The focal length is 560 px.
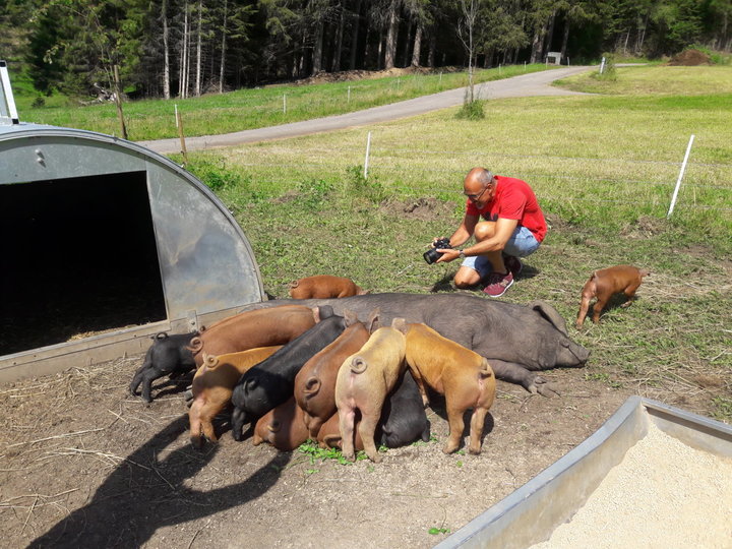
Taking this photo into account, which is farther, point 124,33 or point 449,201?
point 124,33

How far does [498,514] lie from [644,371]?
8.48 feet

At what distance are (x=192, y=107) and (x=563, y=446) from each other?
3128cm

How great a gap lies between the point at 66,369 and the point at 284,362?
2.15 m

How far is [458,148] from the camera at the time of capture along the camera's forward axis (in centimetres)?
1720

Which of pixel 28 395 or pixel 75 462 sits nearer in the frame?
pixel 75 462

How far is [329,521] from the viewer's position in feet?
9.79

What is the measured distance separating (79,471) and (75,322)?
2.76 meters

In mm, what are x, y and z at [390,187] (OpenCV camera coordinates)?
(503, -1756, 11227)

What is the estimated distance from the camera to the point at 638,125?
70.1ft

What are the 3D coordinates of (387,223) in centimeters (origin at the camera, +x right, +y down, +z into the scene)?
(35, -81, 880)

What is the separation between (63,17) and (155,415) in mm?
47160

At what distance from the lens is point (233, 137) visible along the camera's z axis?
21.4 metres

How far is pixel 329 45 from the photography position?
52.3m

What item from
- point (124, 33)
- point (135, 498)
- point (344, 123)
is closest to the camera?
point (135, 498)

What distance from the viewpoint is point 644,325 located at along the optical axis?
17.5 feet

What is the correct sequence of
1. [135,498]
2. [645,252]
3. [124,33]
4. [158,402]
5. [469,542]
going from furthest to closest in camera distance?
[124,33] → [645,252] → [158,402] → [135,498] → [469,542]

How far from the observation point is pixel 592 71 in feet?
140

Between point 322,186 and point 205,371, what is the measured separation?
7528 mm

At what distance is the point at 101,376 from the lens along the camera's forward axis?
14.9ft

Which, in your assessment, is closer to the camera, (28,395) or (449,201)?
(28,395)

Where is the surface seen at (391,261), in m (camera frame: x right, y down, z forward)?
(0.33, -0.16, 7.11)

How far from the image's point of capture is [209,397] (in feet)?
11.9
